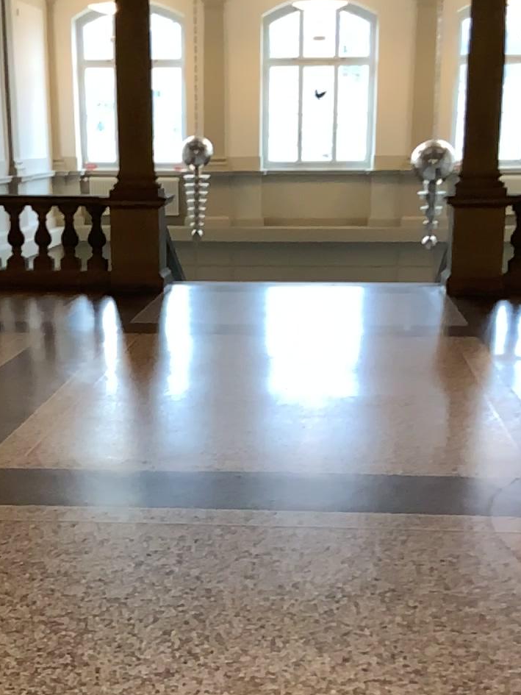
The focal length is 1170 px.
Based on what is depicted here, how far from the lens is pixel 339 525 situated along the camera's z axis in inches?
178

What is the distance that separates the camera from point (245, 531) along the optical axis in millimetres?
4463

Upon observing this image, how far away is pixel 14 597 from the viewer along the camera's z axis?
381 centimetres

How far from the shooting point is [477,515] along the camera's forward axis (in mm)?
4623

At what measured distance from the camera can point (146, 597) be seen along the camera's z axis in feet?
12.6
